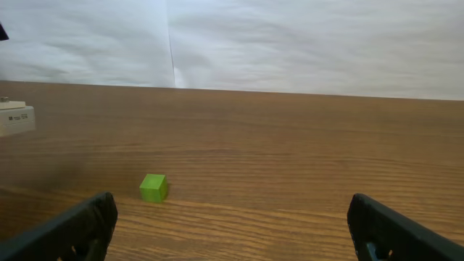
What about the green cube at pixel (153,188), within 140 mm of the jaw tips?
Nope.
